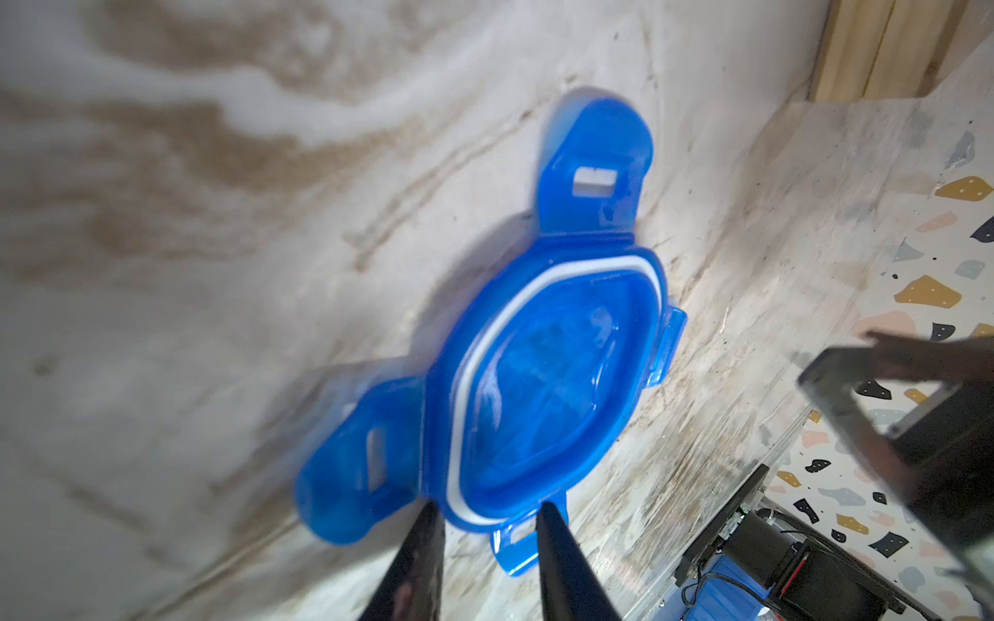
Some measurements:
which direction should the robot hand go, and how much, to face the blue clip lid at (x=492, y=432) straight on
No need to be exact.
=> Left by 0 cm, up by 2 cm
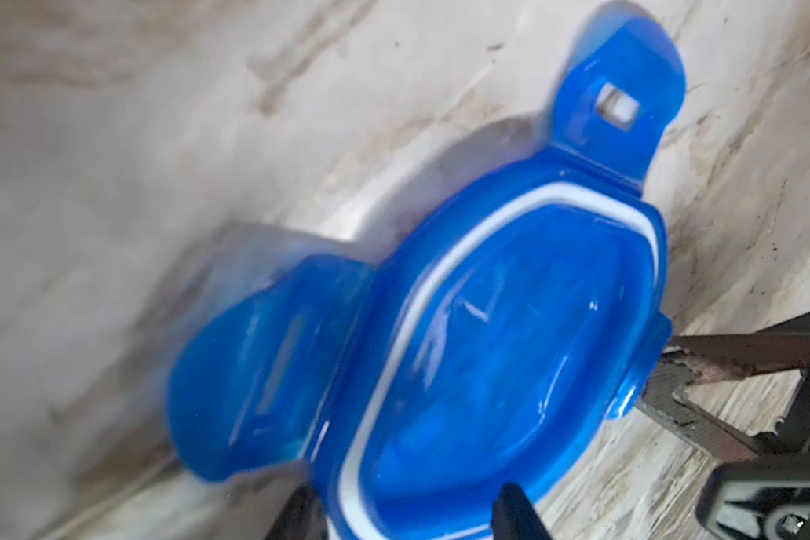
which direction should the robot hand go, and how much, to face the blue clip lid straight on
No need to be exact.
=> Right by 0 cm, up by 2 cm
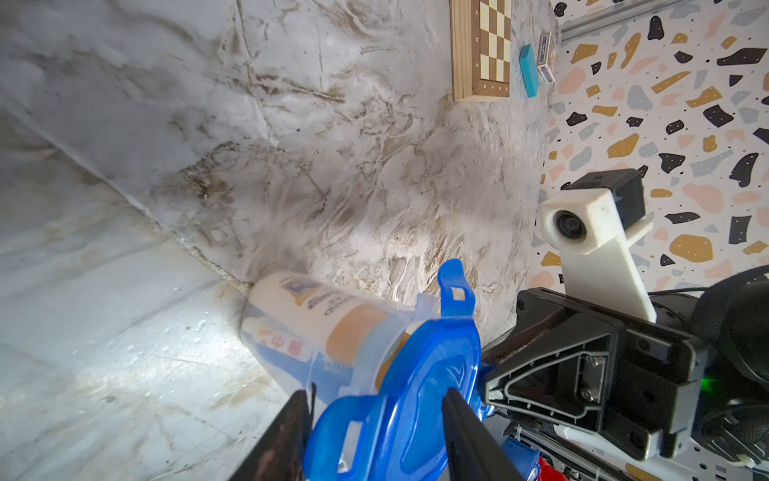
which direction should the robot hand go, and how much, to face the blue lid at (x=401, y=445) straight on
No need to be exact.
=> Right by 1 cm, down by 2 cm
